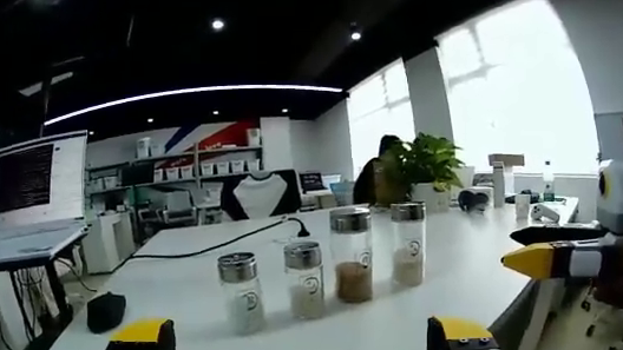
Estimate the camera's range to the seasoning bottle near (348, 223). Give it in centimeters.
Approx. 30.6 centimeters

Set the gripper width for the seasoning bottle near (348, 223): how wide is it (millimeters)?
Approx. 49 millimeters

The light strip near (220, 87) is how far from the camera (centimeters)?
Approx. 339.9 centimeters

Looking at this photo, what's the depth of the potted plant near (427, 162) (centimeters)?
Approx. 98.6 centimeters

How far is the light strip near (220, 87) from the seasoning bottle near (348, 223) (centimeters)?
Approx. 392.3 centimeters

